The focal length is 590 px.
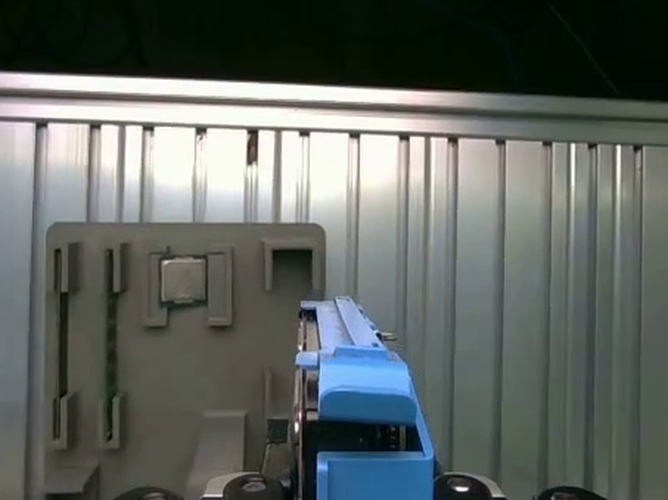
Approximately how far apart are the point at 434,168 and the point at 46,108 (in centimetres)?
30.4

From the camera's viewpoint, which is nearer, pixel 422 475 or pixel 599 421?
pixel 422 475

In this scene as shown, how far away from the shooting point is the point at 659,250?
498 millimetres

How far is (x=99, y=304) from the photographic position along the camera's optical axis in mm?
427

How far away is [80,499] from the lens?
15.86 inches

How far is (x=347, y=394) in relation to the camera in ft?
0.374

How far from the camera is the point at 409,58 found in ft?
4.320

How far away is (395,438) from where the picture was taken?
118mm

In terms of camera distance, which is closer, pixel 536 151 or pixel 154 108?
pixel 154 108

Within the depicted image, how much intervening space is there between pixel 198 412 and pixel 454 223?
247mm

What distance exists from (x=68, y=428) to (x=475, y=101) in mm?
394

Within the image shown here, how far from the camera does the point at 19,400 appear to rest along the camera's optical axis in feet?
1.415

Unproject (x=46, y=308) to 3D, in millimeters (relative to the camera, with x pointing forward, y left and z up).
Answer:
(423, 212, -43)

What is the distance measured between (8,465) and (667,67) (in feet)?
5.041

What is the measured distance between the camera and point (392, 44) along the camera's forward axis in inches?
51.64

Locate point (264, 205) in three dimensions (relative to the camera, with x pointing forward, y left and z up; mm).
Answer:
(452, 54, 35)

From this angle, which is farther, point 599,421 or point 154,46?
point 154,46

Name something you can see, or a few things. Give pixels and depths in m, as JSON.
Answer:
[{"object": "square silver chip", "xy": [183, 280], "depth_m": 0.428}, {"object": "tray", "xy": [196, 375], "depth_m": 0.437}, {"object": "disk", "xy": [357, 419], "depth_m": 0.115}]
